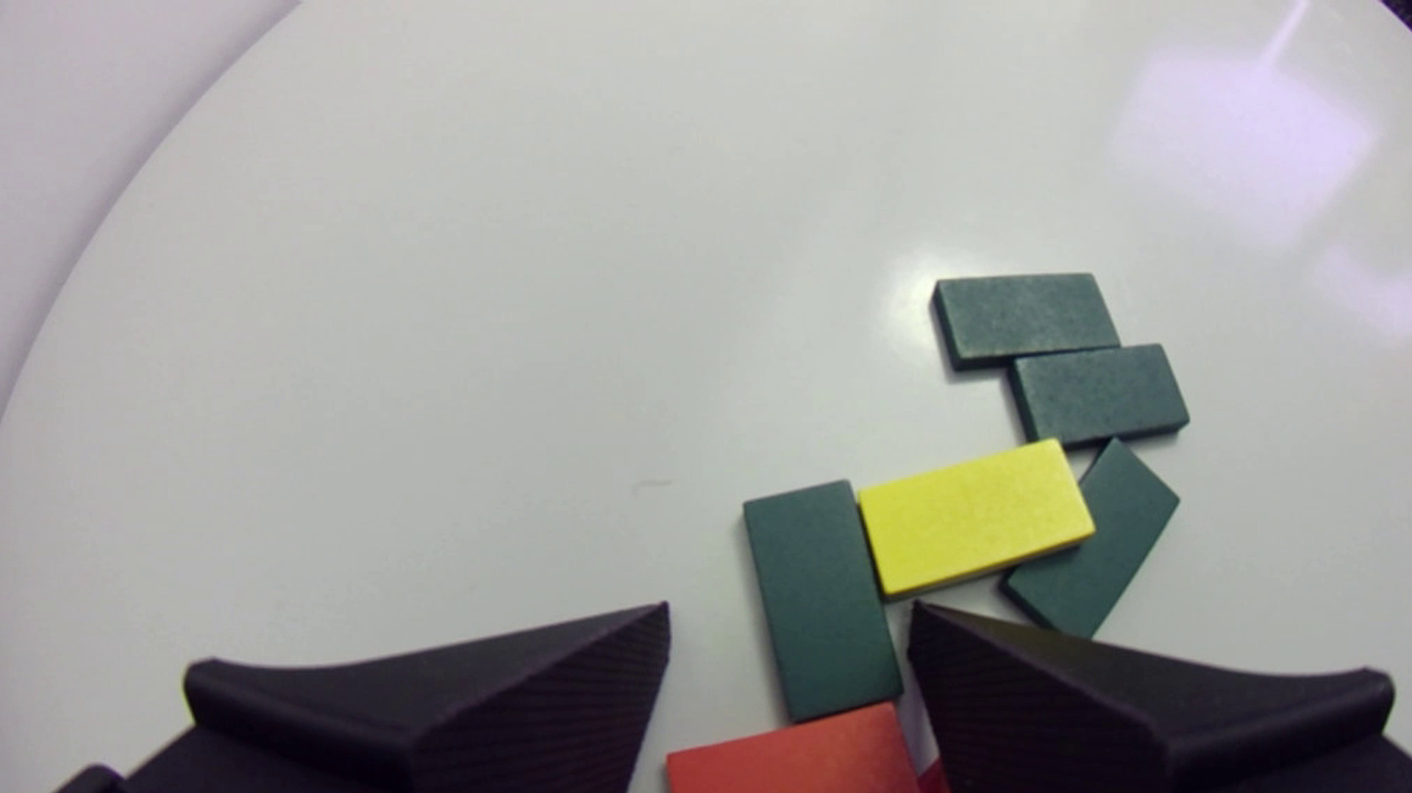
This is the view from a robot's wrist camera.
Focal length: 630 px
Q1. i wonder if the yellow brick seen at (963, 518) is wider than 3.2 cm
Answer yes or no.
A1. no

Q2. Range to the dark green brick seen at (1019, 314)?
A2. The dark green brick seen at (1019, 314) sits about 13.2 cm away.

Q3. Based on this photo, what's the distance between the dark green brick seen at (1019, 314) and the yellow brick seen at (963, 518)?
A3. Looks like 5.1 cm.

